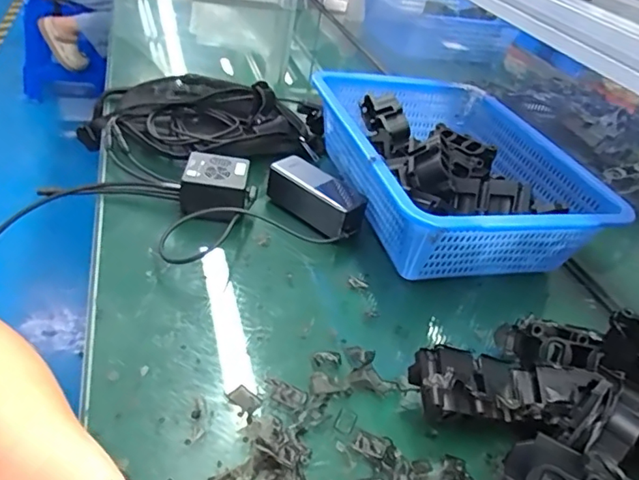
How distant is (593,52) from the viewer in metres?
0.501

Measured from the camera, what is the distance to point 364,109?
0.834 m

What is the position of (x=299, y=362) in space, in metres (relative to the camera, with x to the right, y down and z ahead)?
(-0.019, 0.116, 0.492)

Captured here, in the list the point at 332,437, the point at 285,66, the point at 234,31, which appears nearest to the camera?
the point at 332,437

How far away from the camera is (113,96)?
0.857m

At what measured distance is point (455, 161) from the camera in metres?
0.688

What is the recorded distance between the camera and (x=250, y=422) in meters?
0.429

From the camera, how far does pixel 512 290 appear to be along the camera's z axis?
0.703m

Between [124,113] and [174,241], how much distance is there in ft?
1.056

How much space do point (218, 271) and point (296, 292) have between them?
108.3 centimetres

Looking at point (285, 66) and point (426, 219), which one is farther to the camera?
point (285, 66)

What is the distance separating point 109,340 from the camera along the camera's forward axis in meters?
0.470

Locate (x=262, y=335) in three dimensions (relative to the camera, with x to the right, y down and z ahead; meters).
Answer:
(-0.056, 0.094, 0.510)

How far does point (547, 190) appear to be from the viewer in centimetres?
73.1

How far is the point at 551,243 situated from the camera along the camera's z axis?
2.018ft

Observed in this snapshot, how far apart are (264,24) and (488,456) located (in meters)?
1.482

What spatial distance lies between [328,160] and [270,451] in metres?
0.528

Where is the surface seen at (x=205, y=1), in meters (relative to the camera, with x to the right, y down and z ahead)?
(-0.350, -0.729, 1.581)

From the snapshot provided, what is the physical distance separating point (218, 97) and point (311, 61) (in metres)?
1.465

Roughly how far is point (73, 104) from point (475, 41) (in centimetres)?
208.0

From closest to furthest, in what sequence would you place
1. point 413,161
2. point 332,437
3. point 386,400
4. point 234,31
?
point 332,437
point 386,400
point 413,161
point 234,31

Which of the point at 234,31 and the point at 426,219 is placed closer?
the point at 426,219

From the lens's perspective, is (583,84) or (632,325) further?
(583,84)
